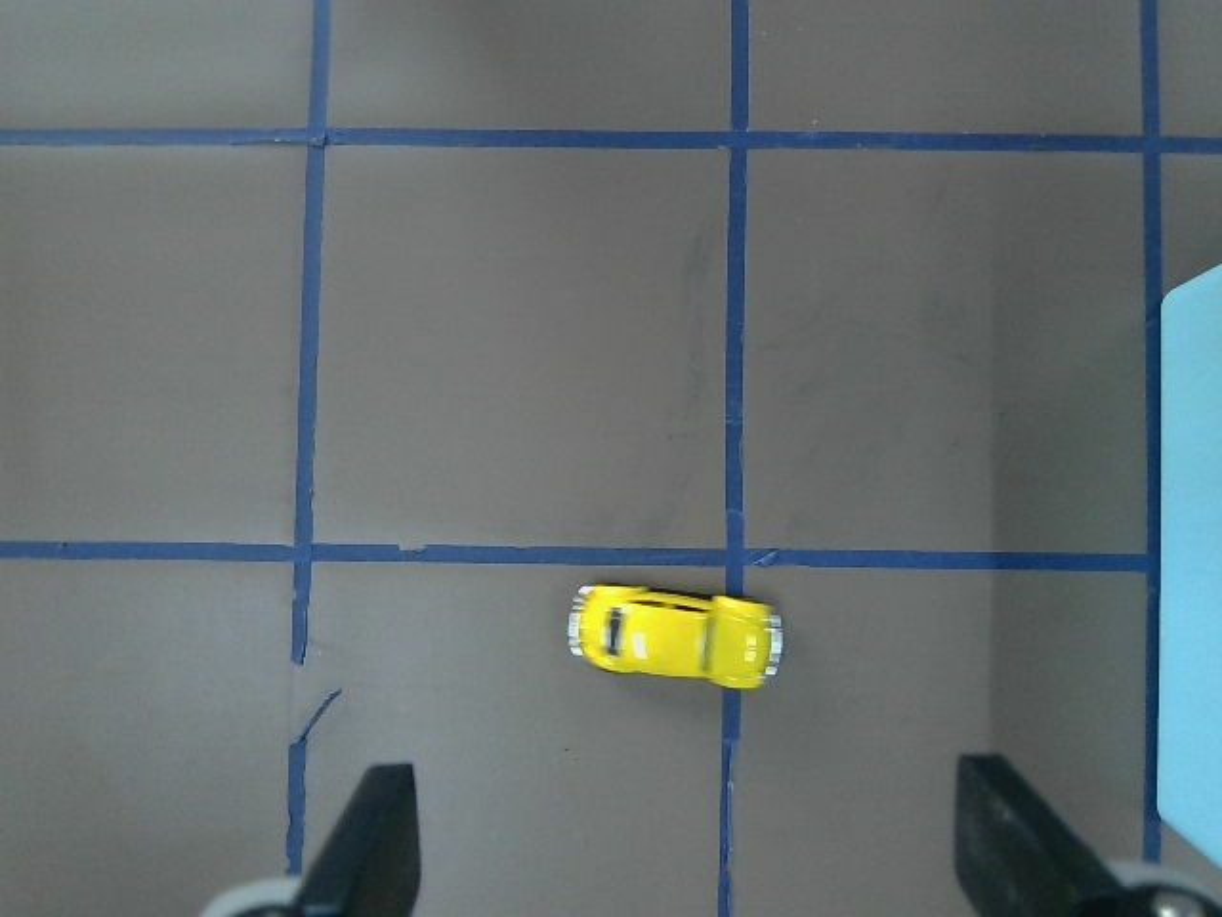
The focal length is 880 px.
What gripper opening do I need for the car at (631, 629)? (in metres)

0.044

